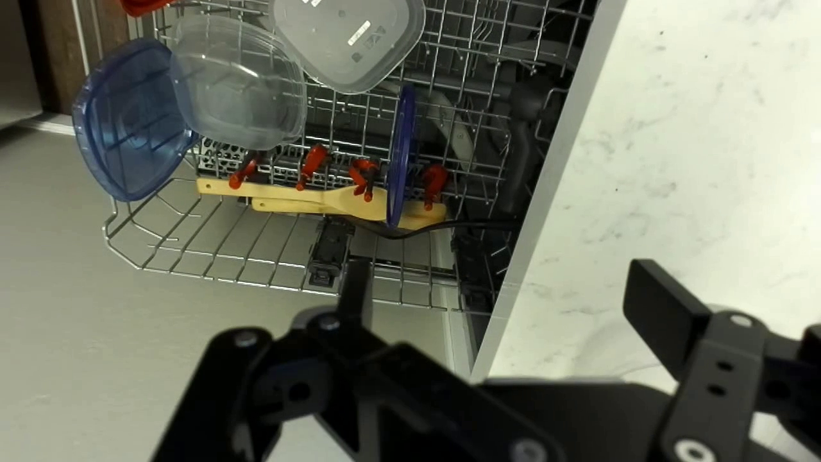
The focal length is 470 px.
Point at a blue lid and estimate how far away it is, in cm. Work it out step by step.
Location: (135, 135)
Edge pixels: (110, 55), (154, 190)
Size in pixels = √((154 − 110)² + (190 − 55)²) = 142 px
Actual size ≈ 17.8 cm
Depth = focal length × actual size / size in pixels = 470 × 17.8 / 142 = 58.9 cm
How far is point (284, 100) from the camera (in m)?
0.60
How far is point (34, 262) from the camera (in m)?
0.74
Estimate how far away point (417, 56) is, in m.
0.61
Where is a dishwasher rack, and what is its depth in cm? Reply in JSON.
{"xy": [183, 233], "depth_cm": 68.5}
